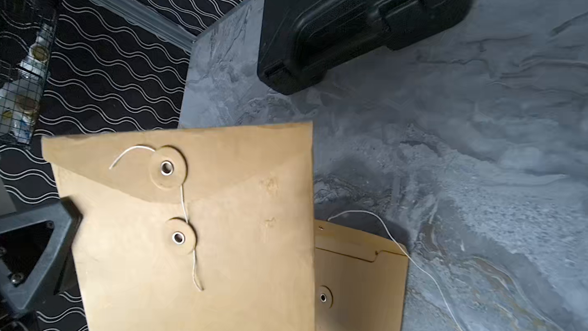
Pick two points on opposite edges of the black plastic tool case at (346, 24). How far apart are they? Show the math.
True span ≈ 23.1 cm
Opposite edges: (262, 24), (454, 24)
Span in pixels = 454 - 262 = 192 px
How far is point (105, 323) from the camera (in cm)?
21.3
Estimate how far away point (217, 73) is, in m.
0.611
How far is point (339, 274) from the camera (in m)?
0.304
